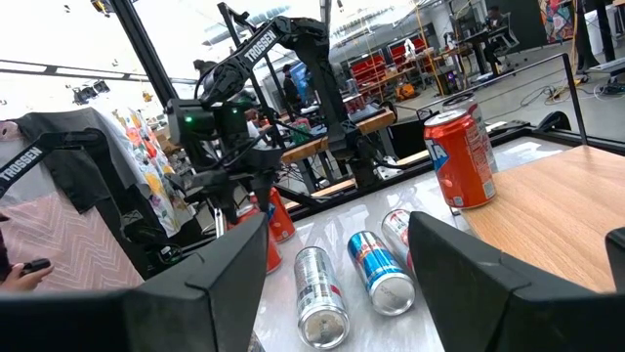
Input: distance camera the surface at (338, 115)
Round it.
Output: Approximately 0.72 meters.
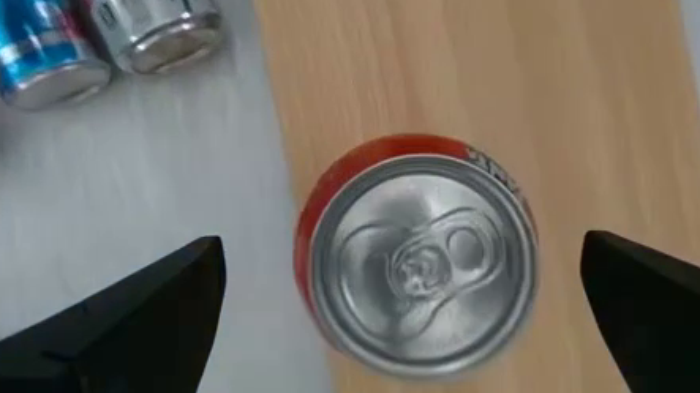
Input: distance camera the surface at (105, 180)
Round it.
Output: Approximately 0.29 meters.
